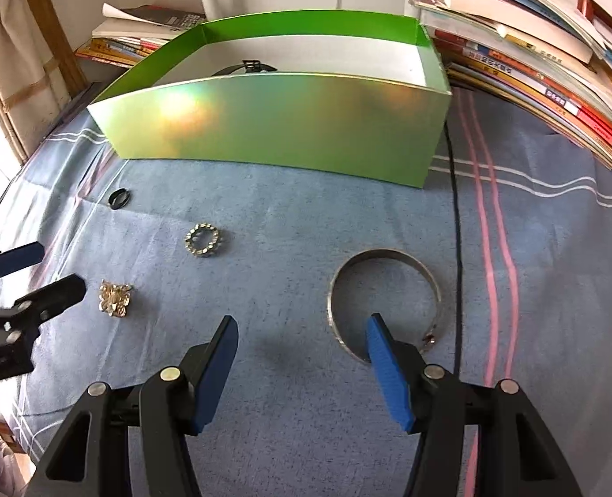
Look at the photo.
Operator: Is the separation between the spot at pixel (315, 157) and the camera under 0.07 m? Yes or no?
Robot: No
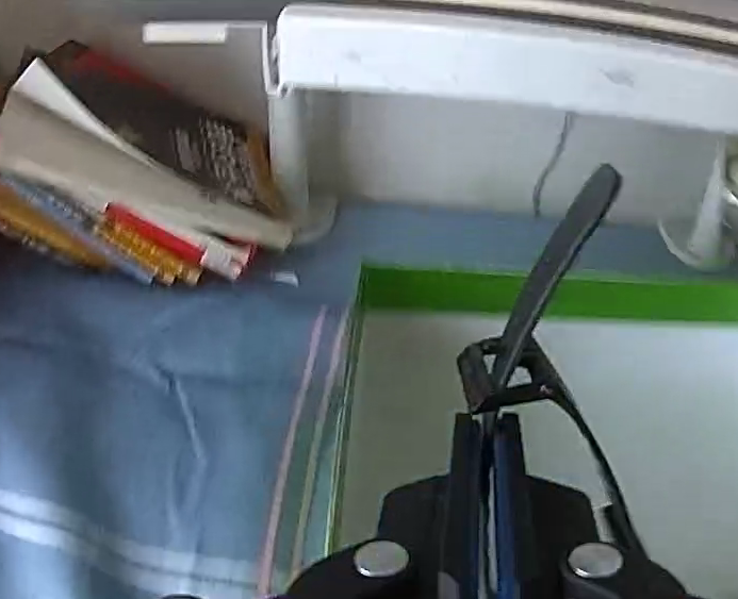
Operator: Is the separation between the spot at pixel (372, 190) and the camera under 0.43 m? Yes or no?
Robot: No
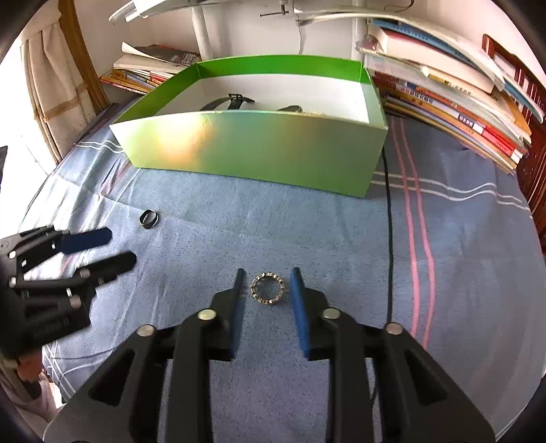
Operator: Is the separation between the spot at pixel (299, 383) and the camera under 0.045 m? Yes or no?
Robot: No
